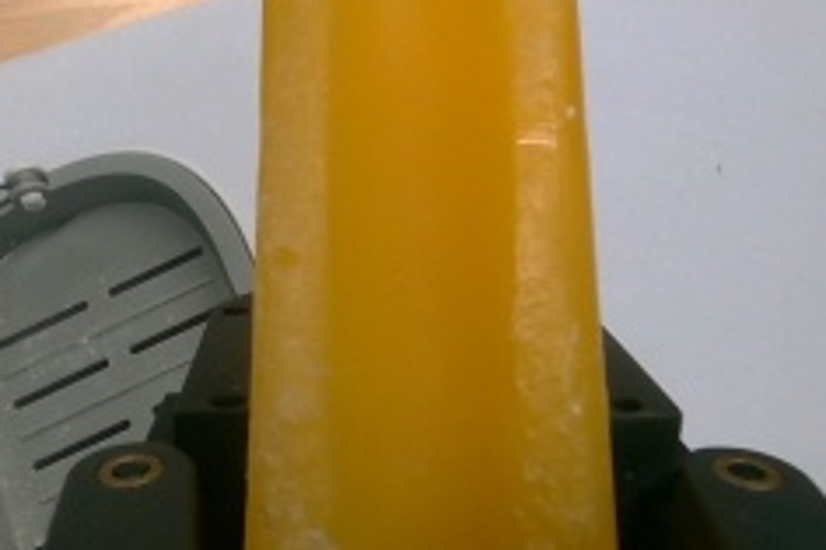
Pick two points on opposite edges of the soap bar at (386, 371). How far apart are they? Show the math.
Physical size: about 3.4 cm
Edges: (257, 371), (600, 371)
Size in the image = 600 - 257 = 343 px
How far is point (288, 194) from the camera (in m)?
0.08
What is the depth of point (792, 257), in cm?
25.8
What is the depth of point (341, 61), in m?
0.08
